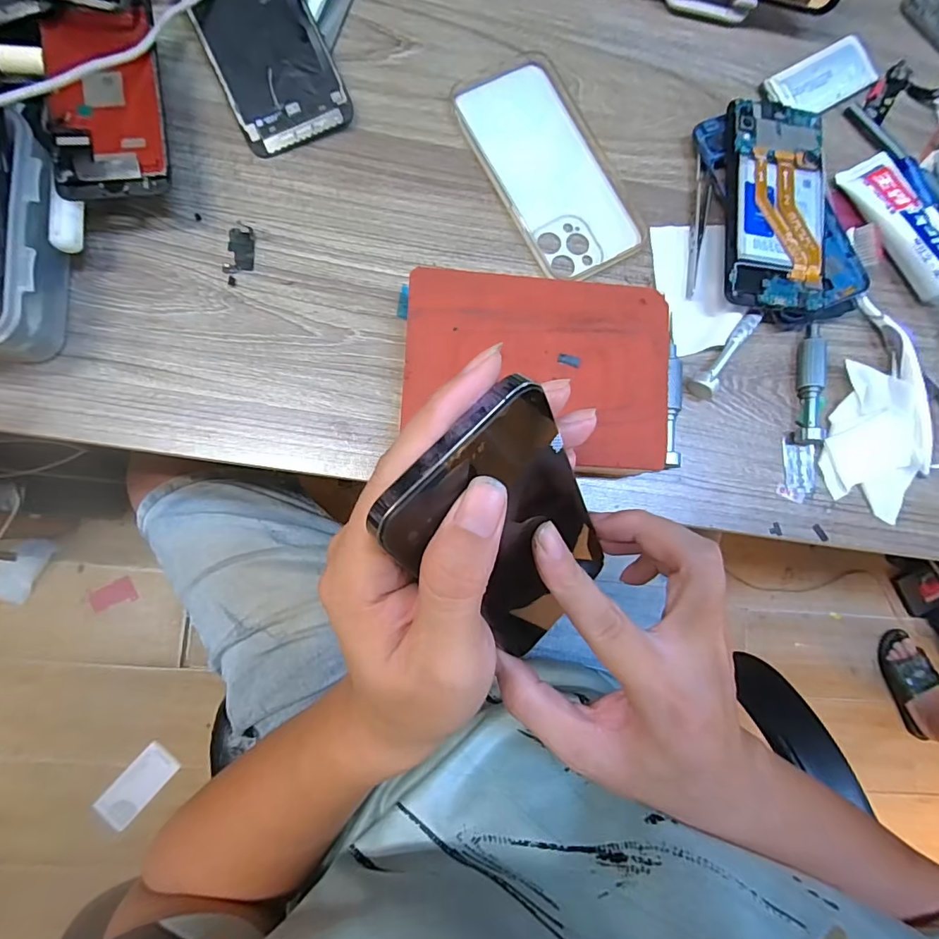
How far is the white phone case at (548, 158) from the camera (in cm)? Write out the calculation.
Edges: (492, 77), (602, 269)
Physical span across the view ≈ 15.8 cm
Apparent span = sqrt((602 - 492)^2 + (269 - 77)^2) = 221 px
Focal length ≈ 490 px
Distance = focal length * physical span / apparent span = 490 * 15.8 / 221 = 35.0 cm
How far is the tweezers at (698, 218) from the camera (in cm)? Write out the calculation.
Edges: (701, 164), (690, 297)
Physical span across the view ≈ 9.6 cm
Apparent span = sqrt((701 - 690)^2 + (297 - 164)^2) = 133 px
Distance = focal length * physical span / apparent span = 490 * 9.6 / 133 = 35.4 cm
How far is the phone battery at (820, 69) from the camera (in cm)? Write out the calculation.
Edges: (770, 102), (866, 51)
Physical span across the view ≈ 8.3 cm
Apparent span = sqrt((866 - 770)^2 + (102 - 51)^2) = 109 px
Distance = focal length * physical span / apparent span = 490 * 8.3 / 109 = 37.3 cm
